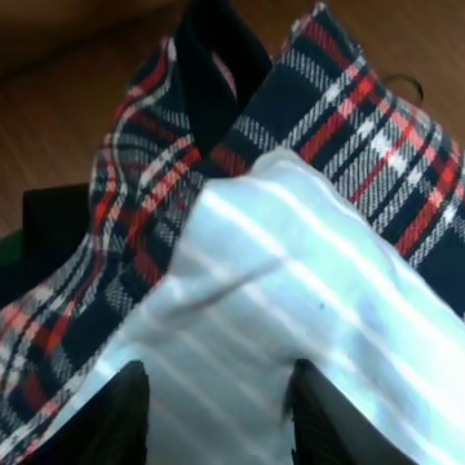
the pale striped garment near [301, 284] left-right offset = right: 17 millimetres
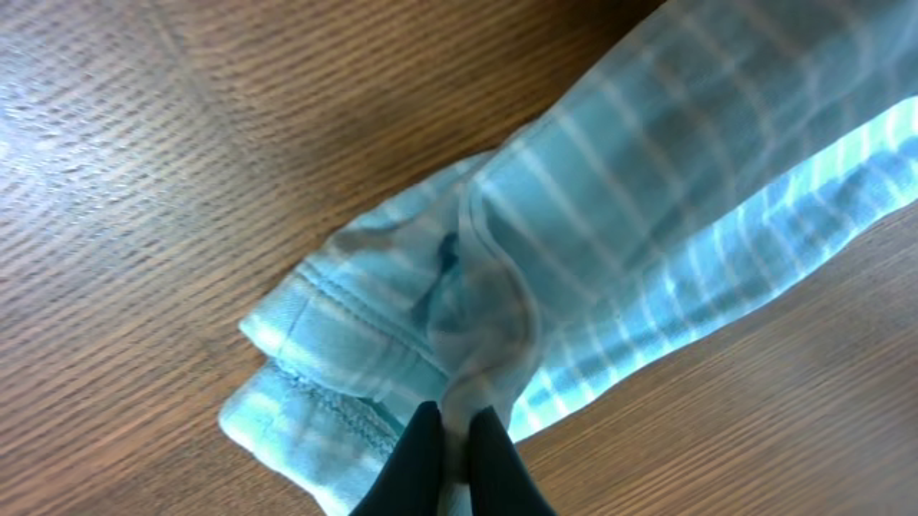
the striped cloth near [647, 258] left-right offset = right: 57 millimetres
